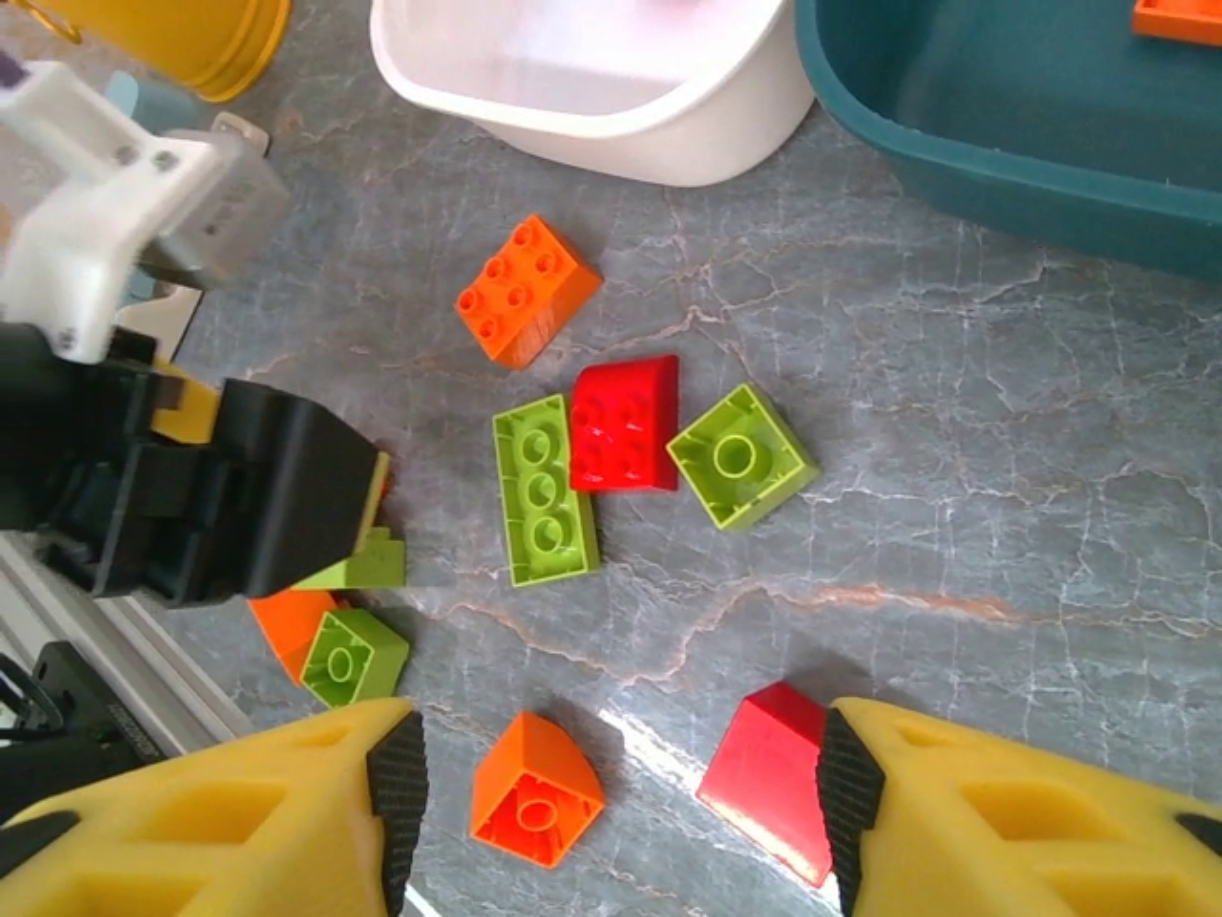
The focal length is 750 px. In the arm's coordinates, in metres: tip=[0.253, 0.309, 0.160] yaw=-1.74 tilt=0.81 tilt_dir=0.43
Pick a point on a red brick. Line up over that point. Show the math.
Red brick: at (774, 774)
Where the gripper would land: (875, 653)
Offset right in the image ≈ -0.021 m
Offset up in the image ≈ -0.029 m
Image right, in the arm's axes = (cos(yaw), sin(yaw)) = (cos(-1.74), sin(-1.74)) = (-0.168, -0.986)
Image up, in the arm's axes = (-sin(yaw), cos(yaw)) = (0.986, -0.168)
Move = offset right · image right + offset up · image up = -0.021 · (-0.168, -0.986) + (-0.029) · (0.986, -0.168) = (-0.025, 0.026) m
New position = tip + move = (0.253, 0.309) + (-0.025, 0.026) = (0.228, 0.335) m
Distance to move = √((-0.025)² + 0.026²) = 0.036 m
Lined up to begin with (within 0.02 m)? 0.036 ≥ 0.02, so no
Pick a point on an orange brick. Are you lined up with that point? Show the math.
Orange brick: at (537, 784)
Where the gripper would land: (875, 653)
Offset right in the image ≈ -0.104 m
Offset up in the image ≈ -0.043 m
Image right, in the arm's axes = (cos(yaw), sin(yaw)) = (cos(-1.74), sin(-1.74)) = (-0.168, -0.986)
Image up, in the arm's axes = (-sin(yaw), cos(yaw)) = (0.986, -0.168)
Move = offset right · image right + offset up · image up = -0.104 · (-0.168, -0.986) + (-0.043) · (0.986, -0.168) = (-0.025, 0.110) m
New position = tip + move = (0.253, 0.309) + (-0.025, 0.110) = (0.228, 0.419) m
Distance to move = √((-0.025)² + 0.110²) = 0.113 m
Lined up (within 0.02 m)? 0.113 ≥ 0.02, so no
